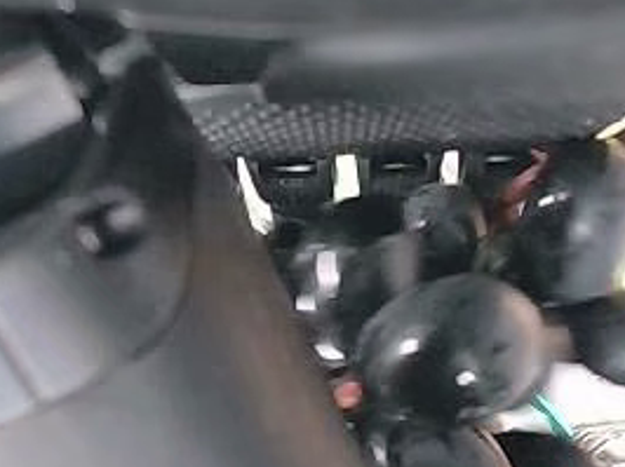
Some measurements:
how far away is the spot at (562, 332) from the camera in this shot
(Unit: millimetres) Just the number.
110
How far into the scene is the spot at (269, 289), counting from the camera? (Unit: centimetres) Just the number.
7.2
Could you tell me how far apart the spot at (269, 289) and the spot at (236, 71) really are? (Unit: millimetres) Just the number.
21
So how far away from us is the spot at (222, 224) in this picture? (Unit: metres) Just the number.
0.066
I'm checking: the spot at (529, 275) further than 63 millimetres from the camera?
yes
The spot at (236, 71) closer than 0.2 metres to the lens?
yes
